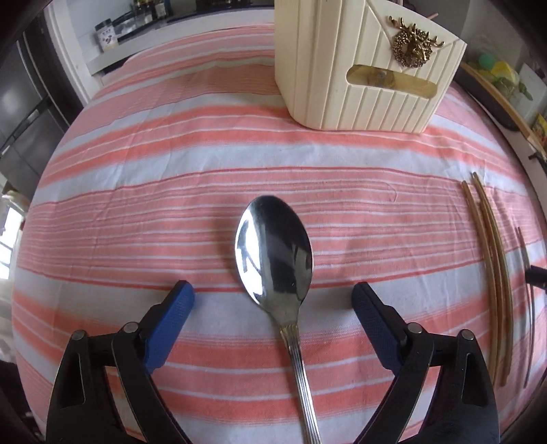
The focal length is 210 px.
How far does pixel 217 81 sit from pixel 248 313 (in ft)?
0.799

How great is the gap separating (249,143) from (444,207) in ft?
0.564

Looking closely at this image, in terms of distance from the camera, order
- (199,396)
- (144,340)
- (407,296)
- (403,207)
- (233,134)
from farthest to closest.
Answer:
(233,134)
(403,207)
(407,296)
(199,396)
(144,340)

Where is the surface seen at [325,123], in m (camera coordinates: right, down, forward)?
(0.045, -0.085, 0.157)

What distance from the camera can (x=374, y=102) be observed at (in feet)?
0.448

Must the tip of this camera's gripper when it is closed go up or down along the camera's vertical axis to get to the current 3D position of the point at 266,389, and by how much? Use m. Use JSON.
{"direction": "down", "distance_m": 0.054}

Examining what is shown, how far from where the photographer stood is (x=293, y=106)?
0.161 meters

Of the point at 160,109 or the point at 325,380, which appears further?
the point at 160,109

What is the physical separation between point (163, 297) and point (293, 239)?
0.084m

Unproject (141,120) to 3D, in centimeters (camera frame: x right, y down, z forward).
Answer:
(-14.3, -11.6, 17.8)

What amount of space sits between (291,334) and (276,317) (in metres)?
0.012

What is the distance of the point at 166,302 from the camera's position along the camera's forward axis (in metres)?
0.084

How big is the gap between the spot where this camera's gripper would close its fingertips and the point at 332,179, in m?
0.081

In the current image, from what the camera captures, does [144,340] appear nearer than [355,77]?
Yes

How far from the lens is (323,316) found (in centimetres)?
10.6

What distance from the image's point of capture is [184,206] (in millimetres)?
134

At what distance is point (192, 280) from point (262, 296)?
0.141 feet

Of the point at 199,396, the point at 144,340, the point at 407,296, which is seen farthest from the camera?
the point at 407,296

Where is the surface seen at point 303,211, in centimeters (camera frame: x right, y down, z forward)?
(2.0, -0.9, 13.1)

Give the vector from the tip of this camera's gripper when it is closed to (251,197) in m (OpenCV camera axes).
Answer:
(-0.013, -0.053, 0.006)

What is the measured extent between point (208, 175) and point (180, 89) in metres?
0.155

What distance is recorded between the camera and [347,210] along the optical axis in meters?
0.132

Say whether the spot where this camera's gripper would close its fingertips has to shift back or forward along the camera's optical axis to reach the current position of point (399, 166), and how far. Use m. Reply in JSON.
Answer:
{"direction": "forward", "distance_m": 0.019}

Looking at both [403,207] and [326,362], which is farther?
[403,207]

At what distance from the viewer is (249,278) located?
0.105 meters

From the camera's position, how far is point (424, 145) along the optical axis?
0.164 metres

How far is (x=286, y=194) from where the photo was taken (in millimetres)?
137
